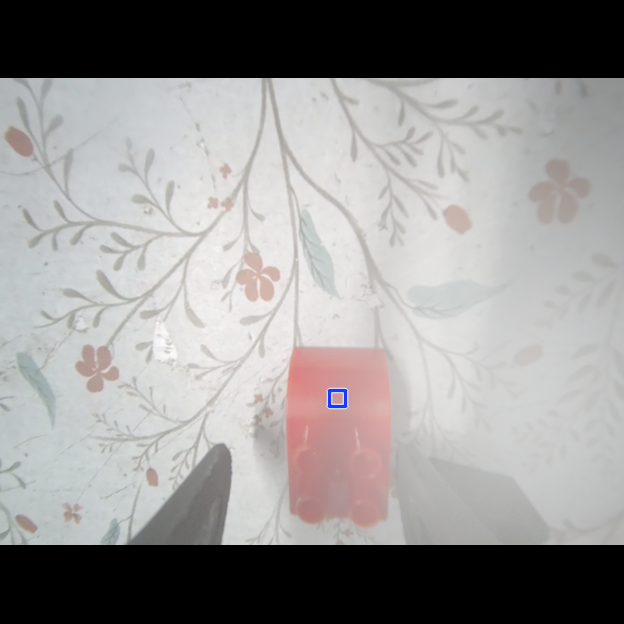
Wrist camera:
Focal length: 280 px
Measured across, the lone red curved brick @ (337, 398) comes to 31 millimetres.
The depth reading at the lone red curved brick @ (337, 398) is 84 millimetres.
